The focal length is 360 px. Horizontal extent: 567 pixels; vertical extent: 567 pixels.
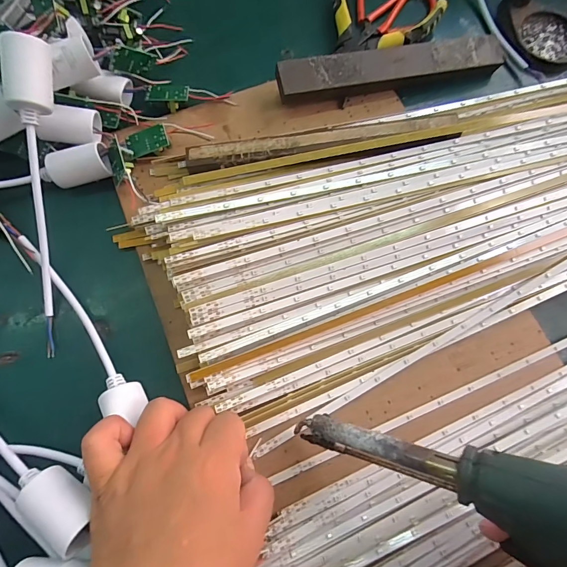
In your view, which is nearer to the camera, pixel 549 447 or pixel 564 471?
pixel 564 471

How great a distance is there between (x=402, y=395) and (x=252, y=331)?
11.9 cm

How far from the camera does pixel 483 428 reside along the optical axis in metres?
0.257

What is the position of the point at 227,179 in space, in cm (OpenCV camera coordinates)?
(-4.5, -8.3, 29.1)

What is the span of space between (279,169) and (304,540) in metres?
0.261

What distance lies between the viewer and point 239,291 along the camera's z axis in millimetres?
250

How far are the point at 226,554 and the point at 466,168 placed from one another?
295 mm

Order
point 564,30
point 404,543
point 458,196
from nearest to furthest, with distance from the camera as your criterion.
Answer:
1. point 404,543
2. point 458,196
3. point 564,30

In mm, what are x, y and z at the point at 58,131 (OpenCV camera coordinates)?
(-175, -118, 282)

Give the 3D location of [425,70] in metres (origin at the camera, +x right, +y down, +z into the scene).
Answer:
(0.126, -0.190, 0.324)

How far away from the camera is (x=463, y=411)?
0.858ft

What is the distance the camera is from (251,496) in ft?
0.686

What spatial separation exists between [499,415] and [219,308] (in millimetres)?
213

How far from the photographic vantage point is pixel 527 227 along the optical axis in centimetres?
27.6

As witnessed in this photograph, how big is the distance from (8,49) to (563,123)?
0.402 m

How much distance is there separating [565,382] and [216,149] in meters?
0.316

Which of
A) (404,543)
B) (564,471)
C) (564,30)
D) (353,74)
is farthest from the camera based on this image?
(564,30)

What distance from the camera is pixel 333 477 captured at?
0.812 feet

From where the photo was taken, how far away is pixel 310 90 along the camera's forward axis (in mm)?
310

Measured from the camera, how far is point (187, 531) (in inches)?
6.81

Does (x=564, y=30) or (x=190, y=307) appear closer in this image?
(x=190, y=307)

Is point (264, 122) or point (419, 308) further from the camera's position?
point (264, 122)

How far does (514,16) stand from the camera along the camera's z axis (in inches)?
13.92
